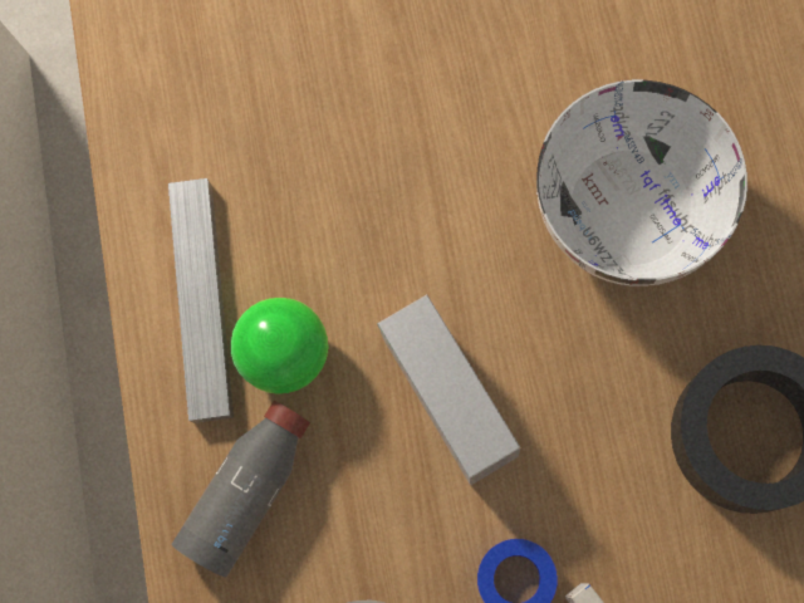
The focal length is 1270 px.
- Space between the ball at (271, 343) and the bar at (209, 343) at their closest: 12 millimetres
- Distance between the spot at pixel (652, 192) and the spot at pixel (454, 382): 216 millimetres
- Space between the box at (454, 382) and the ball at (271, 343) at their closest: 37 millimetres
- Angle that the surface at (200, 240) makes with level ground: 0°
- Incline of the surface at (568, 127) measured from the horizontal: 77°
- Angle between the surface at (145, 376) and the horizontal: 0°
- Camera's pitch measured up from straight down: 13°
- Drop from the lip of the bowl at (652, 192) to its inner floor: 68 millimetres
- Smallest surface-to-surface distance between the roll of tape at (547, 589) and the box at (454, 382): 45 millimetres
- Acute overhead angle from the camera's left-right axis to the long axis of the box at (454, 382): 60°
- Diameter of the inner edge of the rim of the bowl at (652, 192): 140 millimetres
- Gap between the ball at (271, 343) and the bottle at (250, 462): 5 millimetres
